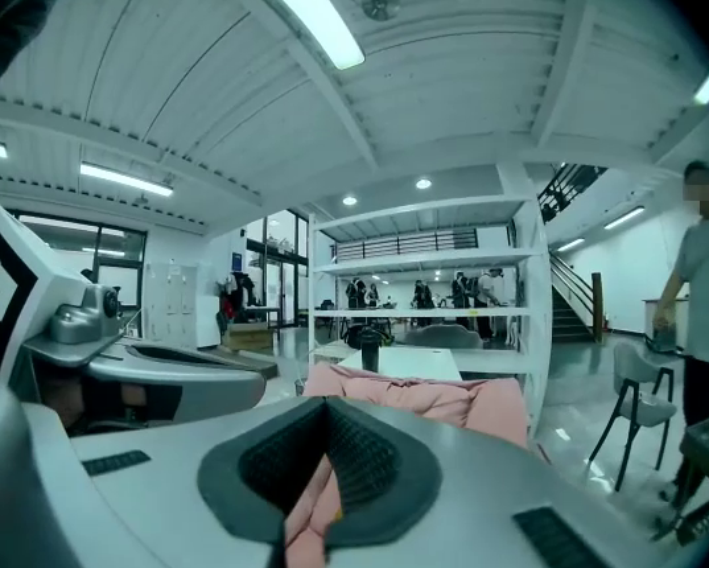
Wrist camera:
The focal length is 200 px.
Estimate depth: the spot at (x=365, y=115). Reply in plain English.
Roughly 1.73 m from the viewpoint.
Estimate depth: the spot at (x=272, y=171). Reply in plain English.
Roughly 2.46 m from the viewpoint.
Estimate depth: the spot at (x=454, y=140). Reply in plain English.
Roughly 2.00 m from the viewpoint.
Estimate depth: the spot at (x=453, y=374). Reply in plain English.
Roughly 0.83 m from the viewpoint.
Estimate depth: the spot at (x=314, y=416). Reply in plain English.
Roughly 0.09 m from the viewpoint.
Estimate depth: the spot at (x=339, y=245). Reply in plain English.
Roughly 2.51 m from the viewpoint.
What's the camera depth reading for the spot at (x=297, y=374)? Reply in plain English.
Its depth is about 2.56 m.
Estimate how far the spot at (x=314, y=416) lies from the spot at (x=272, y=171) in the physical scene. Reply in plain English.
I get 3.09 m.
